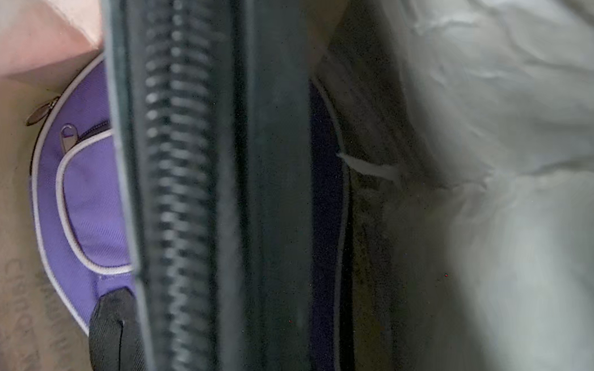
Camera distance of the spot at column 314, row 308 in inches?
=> 6.7 inches
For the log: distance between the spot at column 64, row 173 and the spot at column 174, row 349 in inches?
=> 8.4 inches
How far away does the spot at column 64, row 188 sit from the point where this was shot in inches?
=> 9.0 inches
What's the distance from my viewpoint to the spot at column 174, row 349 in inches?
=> 2.3 inches
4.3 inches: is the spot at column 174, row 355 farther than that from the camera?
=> nope
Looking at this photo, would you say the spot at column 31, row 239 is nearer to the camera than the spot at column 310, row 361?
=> nope
